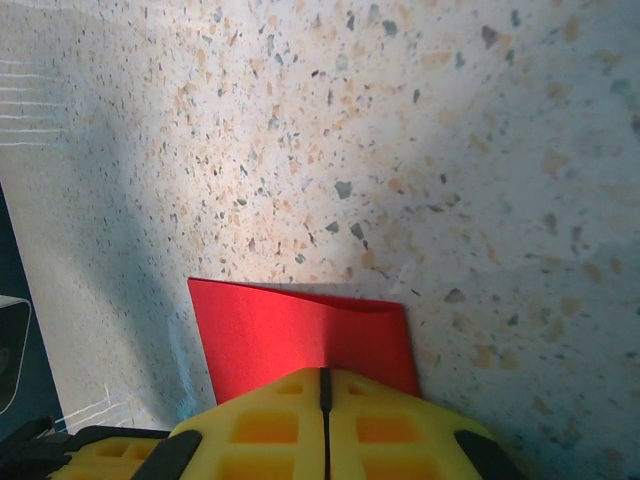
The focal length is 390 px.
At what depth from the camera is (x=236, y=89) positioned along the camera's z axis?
9.7 cm

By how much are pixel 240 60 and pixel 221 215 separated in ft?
0.14

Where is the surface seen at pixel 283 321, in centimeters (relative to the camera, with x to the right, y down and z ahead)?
(-1.0, 2.0, 10.2)

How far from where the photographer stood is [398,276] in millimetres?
74

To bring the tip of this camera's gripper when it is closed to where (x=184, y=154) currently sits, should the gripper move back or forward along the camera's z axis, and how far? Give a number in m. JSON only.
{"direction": "forward", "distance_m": 0.031}

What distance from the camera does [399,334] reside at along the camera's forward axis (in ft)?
0.25

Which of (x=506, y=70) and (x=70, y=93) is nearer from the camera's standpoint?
(x=506, y=70)

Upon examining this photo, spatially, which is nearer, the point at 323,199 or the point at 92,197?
the point at 323,199

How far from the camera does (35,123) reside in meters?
0.27

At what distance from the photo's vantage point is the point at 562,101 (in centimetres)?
4.9

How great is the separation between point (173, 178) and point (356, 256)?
0.269 feet

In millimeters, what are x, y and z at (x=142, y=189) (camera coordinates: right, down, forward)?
(-72, -22, 156)

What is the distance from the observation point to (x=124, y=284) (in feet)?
0.67

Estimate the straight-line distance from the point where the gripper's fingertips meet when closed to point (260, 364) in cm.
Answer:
3.1

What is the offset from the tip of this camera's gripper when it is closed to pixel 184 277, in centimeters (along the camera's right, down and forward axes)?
(-5.2, -2.2, 5.2)

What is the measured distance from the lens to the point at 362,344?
0.08 metres

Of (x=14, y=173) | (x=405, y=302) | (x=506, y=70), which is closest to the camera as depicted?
(x=506, y=70)

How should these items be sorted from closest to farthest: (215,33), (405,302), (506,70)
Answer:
(506,70), (405,302), (215,33)

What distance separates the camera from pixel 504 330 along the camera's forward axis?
0.201ft

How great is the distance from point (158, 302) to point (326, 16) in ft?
0.46

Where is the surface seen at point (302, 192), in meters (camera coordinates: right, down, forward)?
(-0.004, -0.012, 0.088)

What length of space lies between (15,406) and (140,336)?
1.708 ft

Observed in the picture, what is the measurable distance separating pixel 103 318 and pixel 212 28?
220 mm

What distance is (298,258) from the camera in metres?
0.09

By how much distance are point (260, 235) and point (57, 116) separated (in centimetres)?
19.9

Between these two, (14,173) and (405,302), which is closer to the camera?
(405,302)

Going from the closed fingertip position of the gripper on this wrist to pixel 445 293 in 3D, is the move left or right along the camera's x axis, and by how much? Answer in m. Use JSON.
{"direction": "right", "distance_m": 0.020}
